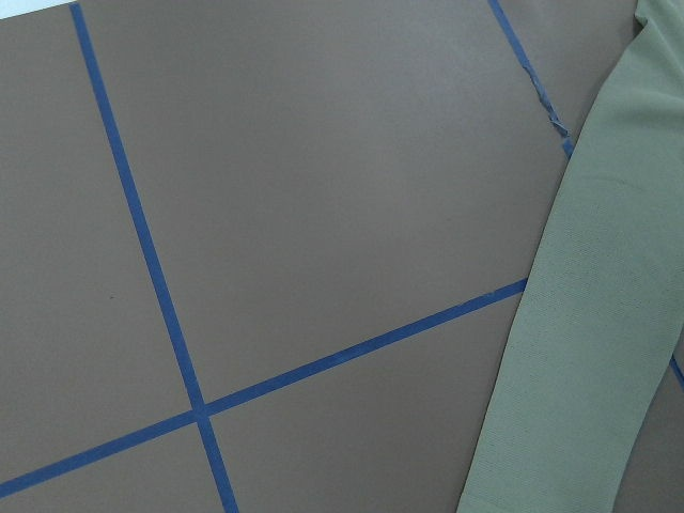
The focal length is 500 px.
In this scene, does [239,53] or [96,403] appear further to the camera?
[239,53]

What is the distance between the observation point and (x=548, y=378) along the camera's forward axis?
0.427 meters

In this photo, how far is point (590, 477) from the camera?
41.1 cm

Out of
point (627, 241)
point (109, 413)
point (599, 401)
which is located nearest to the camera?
point (109, 413)

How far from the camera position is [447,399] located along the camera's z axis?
41.6 cm

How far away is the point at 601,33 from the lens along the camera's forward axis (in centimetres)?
52.1

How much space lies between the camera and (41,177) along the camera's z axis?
0.423 m

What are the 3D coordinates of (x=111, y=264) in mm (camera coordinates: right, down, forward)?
(-191, 4, 412)

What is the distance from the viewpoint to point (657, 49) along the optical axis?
0.522 m

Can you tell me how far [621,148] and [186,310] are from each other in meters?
0.438

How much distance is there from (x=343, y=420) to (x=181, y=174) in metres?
0.252

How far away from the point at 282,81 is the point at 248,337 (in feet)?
0.787

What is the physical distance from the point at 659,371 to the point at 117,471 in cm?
46.1

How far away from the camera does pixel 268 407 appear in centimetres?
39.9

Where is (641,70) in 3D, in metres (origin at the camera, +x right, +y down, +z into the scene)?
(0.311, -0.197, 0.514)

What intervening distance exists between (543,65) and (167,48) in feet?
1.213

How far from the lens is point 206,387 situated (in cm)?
39.8

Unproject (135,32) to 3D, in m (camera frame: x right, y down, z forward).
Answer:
(-0.194, -0.213, 0.464)

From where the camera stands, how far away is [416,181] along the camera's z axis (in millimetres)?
459

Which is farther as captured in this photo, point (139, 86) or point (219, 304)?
point (139, 86)

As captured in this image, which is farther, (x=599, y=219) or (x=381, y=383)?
(x=599, y=219)

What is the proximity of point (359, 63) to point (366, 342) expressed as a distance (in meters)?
0.267

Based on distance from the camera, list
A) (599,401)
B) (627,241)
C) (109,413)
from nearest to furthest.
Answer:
(109,413) < (599,401) < (627,241)
